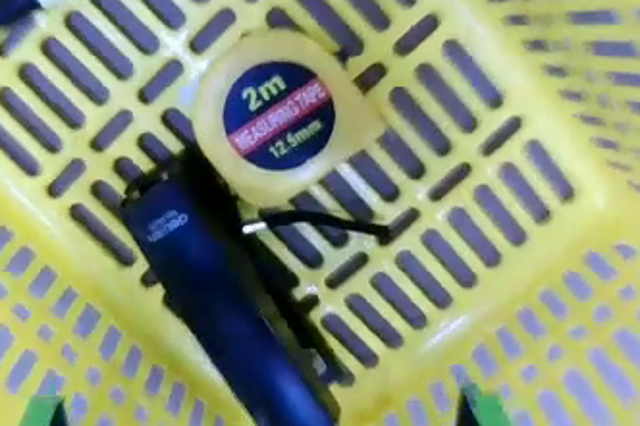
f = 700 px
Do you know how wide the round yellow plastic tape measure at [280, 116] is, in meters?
About 0.056 meters, judging by the image.

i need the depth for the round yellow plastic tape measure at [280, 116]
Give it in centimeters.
Around 24.5 centimeters.

